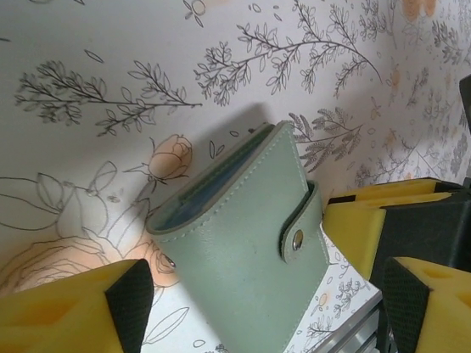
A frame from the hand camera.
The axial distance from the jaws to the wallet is 1.3 inches.
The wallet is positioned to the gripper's left.
